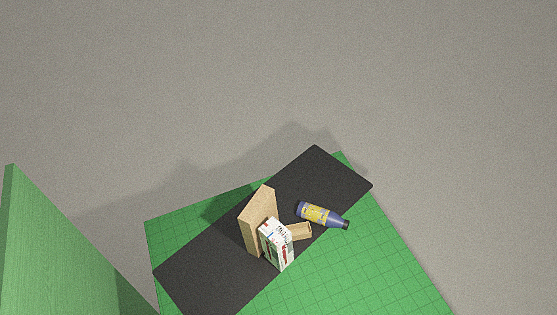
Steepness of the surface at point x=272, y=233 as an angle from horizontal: 0°
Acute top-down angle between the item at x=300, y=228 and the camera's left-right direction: 10°
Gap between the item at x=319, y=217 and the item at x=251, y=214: 56mm
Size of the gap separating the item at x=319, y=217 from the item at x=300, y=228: 10mm
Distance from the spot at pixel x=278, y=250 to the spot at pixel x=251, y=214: 114mm
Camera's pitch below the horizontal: 50°
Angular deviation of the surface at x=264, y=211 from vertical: 0°
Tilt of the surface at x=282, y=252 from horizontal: 90°
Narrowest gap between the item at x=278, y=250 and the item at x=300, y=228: 23mm
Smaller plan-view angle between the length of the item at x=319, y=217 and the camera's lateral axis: 25°
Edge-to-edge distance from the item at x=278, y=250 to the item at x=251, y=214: 12mm
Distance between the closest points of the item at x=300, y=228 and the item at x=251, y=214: 21mm
